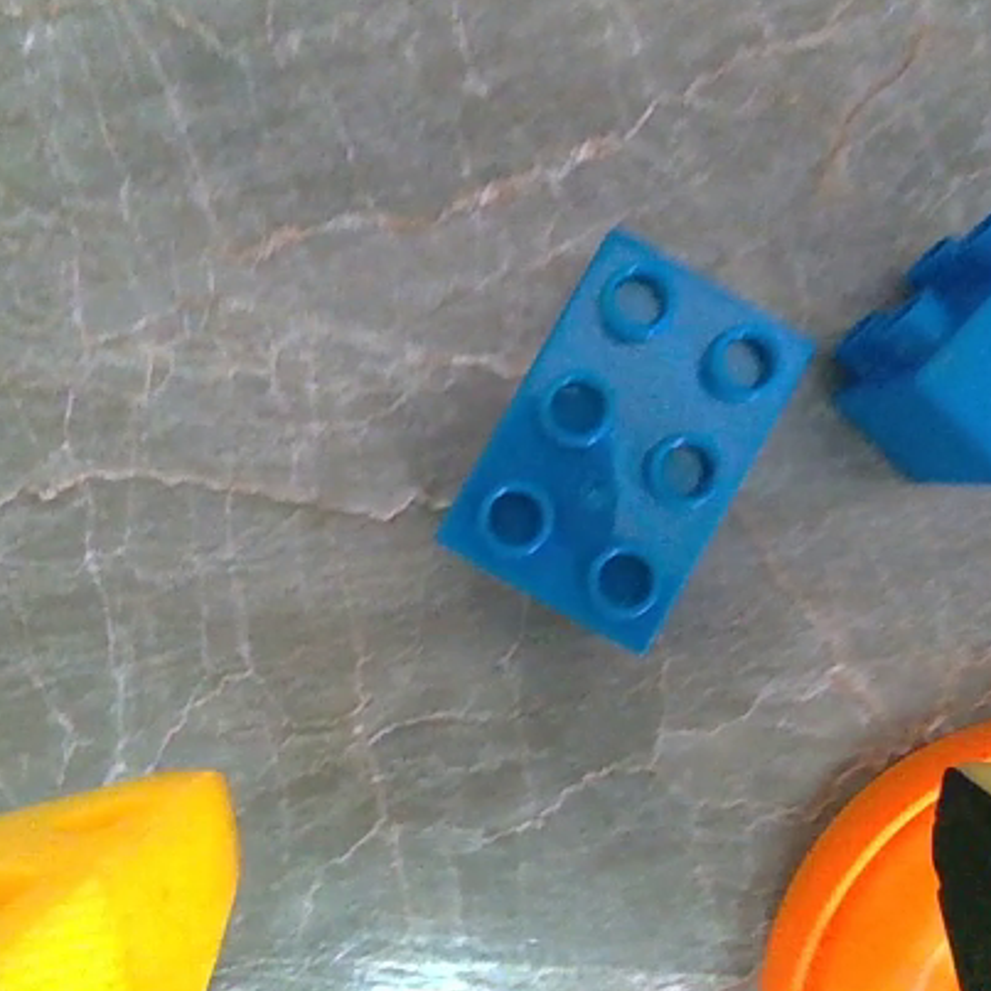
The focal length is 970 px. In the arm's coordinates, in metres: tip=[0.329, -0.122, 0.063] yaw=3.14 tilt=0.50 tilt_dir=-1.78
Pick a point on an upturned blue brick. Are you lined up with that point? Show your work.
Upturned blue brick: pixel (628, 438)
Going straight down, the gripper lands at: (535, 704)
Offset right in the image ~ 0.011 m
Offset up in the image ~ 0.038 m
Image right, in the arm's axes = (cos(yaw), sin(yaw)) = (cos(3.14), sin(3.14)) = (-1.000, 0.002)
Image up, in the arm's axes = (-sin(yaw), cos(yaw)) = (-0.002, -1.000)
Move = offset right * image right + offset up * image up = 0.011 * (-1.000, 0.002) + 0.038 * (-0.002, -1.000) = (-0.011, -0.038) m
Target = tip + move = (0.329, -0.122) + (-0.011, -0.038) = (0.318, -0.160) m
Length of the move = sqrt((-0.011)**2 + (-0.038)**2) = 0.040 m
Lined up (within 0.02 m)? 0.040 >= 0.02, so no
